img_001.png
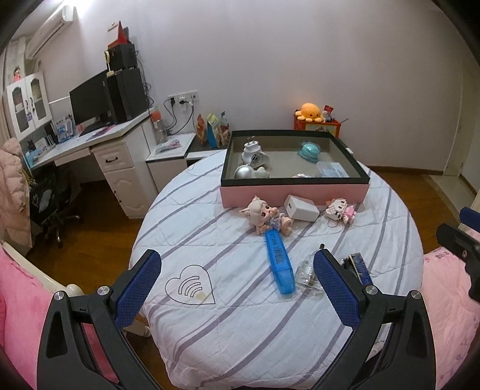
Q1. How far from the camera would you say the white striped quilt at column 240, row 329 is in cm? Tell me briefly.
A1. Roughly 17.2 centimeters.

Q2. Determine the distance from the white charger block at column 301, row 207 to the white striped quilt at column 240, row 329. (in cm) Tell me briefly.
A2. About 19.8 centimeters, straight-line.

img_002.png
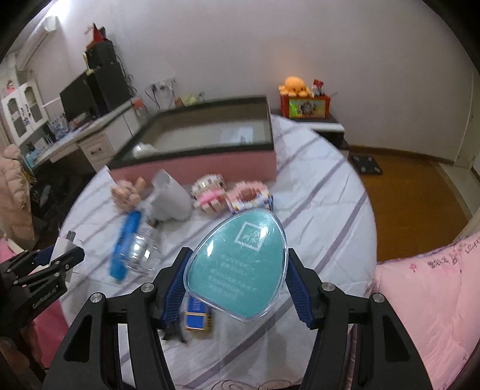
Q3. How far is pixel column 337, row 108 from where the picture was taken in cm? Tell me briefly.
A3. Estimated at 116.3 centimeters.

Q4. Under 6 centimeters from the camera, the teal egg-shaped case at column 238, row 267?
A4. nope

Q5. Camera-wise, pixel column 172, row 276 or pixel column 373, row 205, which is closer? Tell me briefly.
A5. Pixel column 172, row 276.

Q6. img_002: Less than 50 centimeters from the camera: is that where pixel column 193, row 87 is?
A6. nope

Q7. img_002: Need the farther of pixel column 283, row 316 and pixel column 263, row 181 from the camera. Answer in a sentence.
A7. That would be pixel column 263, row 181.

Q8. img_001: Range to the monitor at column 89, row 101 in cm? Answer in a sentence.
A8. The depth is 102.2 centimeters.

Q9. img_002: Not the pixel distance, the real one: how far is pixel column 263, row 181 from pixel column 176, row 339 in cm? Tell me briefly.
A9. Just about 21.4 centimeters.

